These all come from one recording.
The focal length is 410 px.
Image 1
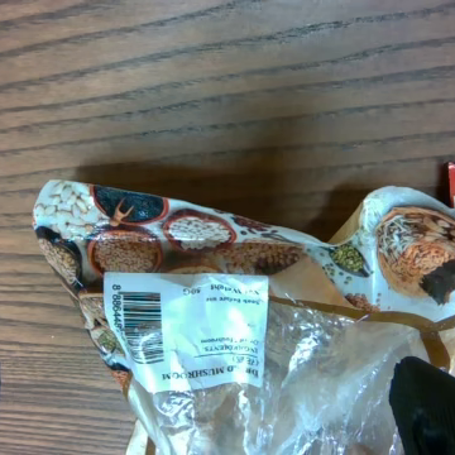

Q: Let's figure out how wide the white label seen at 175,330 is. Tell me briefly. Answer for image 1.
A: Best guess: 46 mm.
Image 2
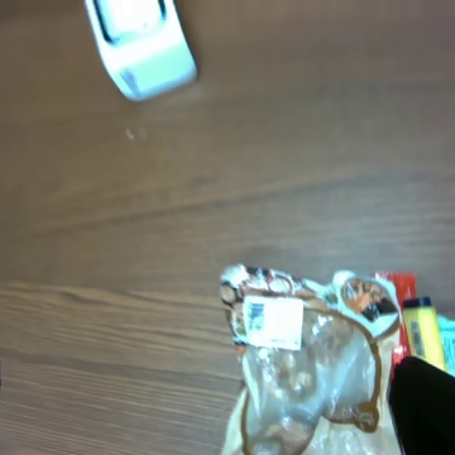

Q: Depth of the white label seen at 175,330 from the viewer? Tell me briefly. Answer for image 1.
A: About 122 mm.
